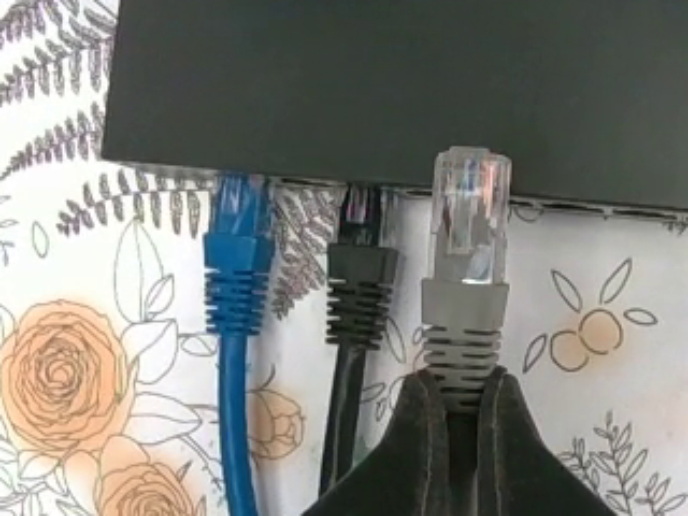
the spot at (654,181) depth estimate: 15 cm
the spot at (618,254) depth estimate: 17 cm
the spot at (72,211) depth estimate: 23 cm
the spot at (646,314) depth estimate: 17 cm
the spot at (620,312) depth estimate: 17 cm
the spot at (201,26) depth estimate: 18 cm
